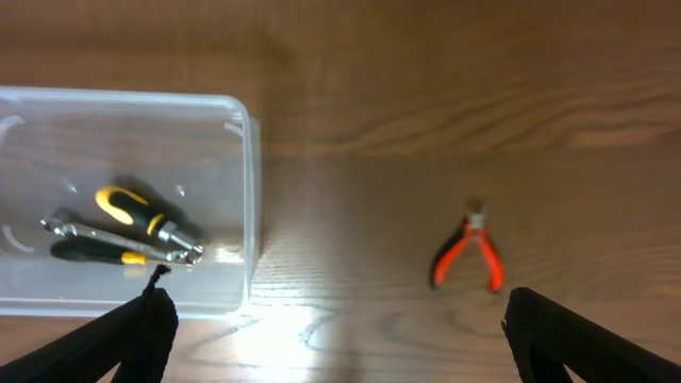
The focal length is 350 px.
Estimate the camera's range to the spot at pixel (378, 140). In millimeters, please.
That's 370 millimeters.
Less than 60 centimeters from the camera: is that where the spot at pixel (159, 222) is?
Yes.
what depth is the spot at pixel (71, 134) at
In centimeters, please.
Estimated at 36.7 centimeters.
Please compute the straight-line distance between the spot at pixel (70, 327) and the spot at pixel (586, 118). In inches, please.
approx 24.7 inches
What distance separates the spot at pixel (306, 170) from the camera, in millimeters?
Approximately 375 millimeters.
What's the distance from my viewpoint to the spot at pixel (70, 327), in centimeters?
Estimated at 39.9 centimeters.
